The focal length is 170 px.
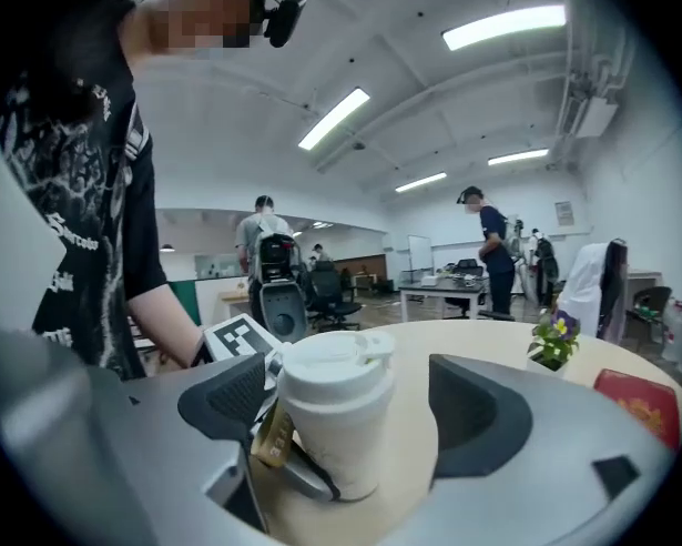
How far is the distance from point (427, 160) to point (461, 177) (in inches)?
47.08

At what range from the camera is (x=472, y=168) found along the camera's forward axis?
3.004 m

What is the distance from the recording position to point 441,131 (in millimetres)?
2257

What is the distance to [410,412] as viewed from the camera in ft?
0.810

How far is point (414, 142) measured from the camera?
8.650 feet

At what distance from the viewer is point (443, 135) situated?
92.74 inches

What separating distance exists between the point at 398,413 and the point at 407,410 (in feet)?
0.067

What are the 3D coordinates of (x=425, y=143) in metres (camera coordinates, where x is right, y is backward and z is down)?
(1.663, -2.626, -2.554)

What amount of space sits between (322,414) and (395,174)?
4.624 m

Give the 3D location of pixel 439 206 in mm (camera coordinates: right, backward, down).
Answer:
(2884, -4316, -1933)

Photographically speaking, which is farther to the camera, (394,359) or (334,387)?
(394,359)

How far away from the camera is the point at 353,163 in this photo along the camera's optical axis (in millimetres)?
3350

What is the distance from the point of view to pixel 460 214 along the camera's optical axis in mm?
3910

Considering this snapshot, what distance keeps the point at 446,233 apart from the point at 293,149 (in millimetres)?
4385

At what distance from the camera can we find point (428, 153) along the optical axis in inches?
113.32

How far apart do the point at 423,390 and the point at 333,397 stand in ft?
1.098

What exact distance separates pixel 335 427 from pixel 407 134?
12.336 feet

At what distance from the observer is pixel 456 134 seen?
225.1 centimetres

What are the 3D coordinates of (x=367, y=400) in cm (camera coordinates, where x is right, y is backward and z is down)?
(1.8, -9.5, 8.5)
